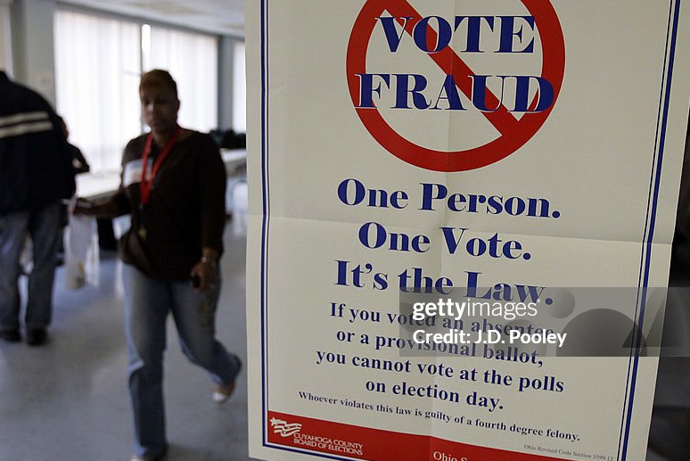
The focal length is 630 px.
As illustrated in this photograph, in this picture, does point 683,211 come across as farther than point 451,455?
Yes

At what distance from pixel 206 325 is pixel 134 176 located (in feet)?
2.08

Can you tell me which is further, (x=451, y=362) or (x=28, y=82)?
(x=28, y=82)

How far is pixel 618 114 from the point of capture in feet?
2.40

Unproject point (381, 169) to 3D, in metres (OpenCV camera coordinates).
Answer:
(0.05, -0.08, 0.81)

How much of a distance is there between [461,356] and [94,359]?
300cm

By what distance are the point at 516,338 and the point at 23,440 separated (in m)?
2.46

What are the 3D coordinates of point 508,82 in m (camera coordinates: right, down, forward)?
(0.19, -0.17, 0.75)

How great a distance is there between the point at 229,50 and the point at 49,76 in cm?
419

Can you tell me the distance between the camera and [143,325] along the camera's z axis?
88.6 inches

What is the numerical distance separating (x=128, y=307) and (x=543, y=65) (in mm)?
1877

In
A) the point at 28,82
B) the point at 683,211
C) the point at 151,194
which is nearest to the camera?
the point at 151,194

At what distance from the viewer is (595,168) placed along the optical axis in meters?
0.75

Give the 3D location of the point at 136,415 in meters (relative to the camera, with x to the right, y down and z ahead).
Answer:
(-0.79, 0.70, 2.36)

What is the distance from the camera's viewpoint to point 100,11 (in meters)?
6.66

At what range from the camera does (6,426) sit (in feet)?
8.78

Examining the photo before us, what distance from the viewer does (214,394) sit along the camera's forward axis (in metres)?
3.02

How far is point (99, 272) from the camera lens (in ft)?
16.2

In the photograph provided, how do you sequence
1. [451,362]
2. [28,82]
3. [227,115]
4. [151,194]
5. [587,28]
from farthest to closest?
[227,115], [28,82], [151,194], [451,362], [587,28]

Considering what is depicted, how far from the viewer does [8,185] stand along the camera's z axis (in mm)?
3339

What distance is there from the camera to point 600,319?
785mm

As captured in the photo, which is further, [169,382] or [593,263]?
[169,382]

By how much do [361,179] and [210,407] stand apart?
7.79 ft
